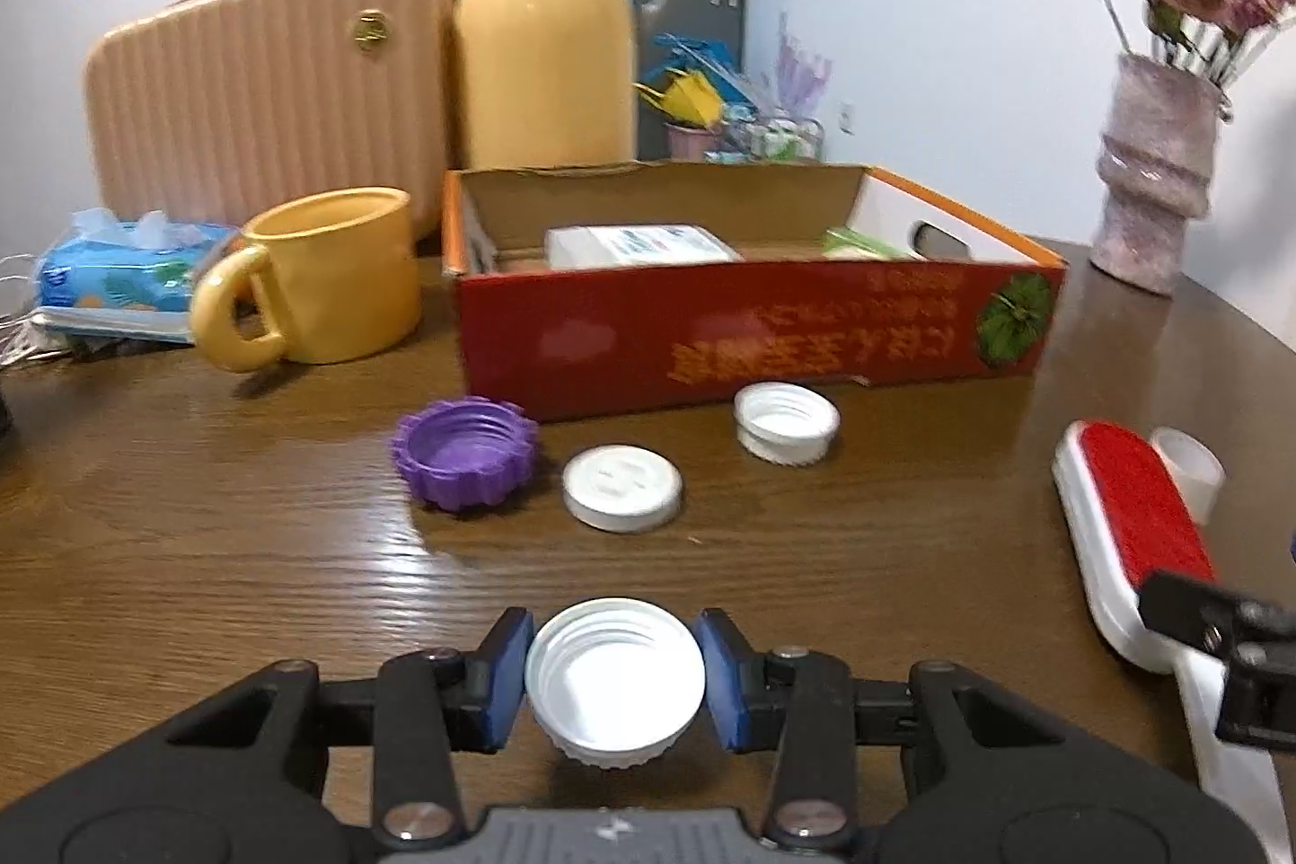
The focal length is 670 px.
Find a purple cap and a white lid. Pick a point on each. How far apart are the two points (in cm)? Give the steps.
Purple cap: pixel (452, 442), depth ≈ 26.9 cm
White lid: pixel (617, 487), depth ≈ 24.5 cm
Difference in the image plane ≈ 7.0 cm
Depth difference = 26.9 - 24.5 = 2.4 cm
Total distance = sqrt(difference in the image plane^2 + depth difference^2) = sqrt(7.0^2 + 2.4^2) = 7.4 cm
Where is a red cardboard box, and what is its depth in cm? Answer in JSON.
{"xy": [567, 345], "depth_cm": 27.3}
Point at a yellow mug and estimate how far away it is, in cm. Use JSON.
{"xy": [328, 264], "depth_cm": 31.4}
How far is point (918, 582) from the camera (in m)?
0.22
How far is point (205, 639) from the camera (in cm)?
19.1
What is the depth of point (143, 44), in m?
0.34
